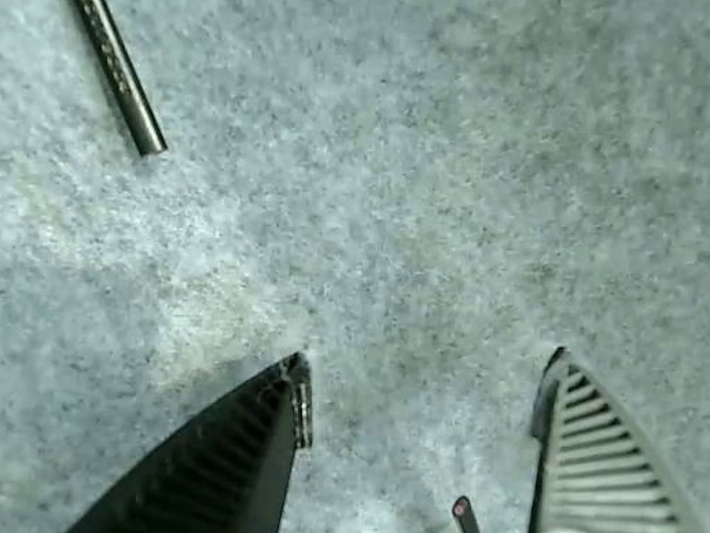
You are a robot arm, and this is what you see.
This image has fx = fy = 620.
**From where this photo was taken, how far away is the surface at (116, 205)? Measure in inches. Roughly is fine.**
5 inches

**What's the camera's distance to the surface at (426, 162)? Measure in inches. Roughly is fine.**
5 inches

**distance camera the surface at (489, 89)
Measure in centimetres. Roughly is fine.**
13 centimetres

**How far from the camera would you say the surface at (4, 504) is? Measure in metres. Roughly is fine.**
0.15 metres

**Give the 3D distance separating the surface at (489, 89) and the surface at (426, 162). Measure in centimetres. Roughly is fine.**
2 centimetres

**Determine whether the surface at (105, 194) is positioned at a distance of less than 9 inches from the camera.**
Yes

